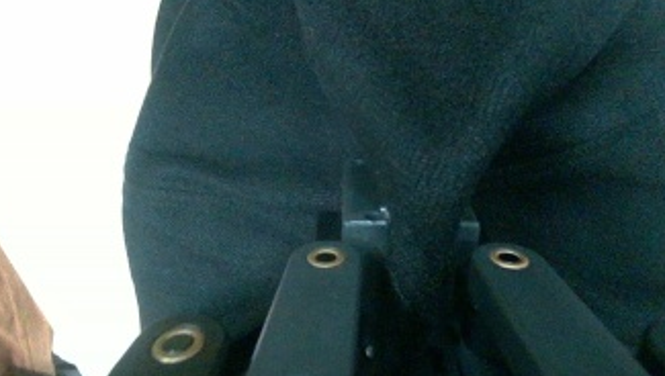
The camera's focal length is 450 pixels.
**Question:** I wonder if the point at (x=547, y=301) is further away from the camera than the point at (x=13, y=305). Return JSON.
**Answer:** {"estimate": false}

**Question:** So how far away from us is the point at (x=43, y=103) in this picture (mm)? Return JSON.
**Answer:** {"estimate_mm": 303}

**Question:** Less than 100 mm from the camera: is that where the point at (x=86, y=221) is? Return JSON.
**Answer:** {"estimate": false}

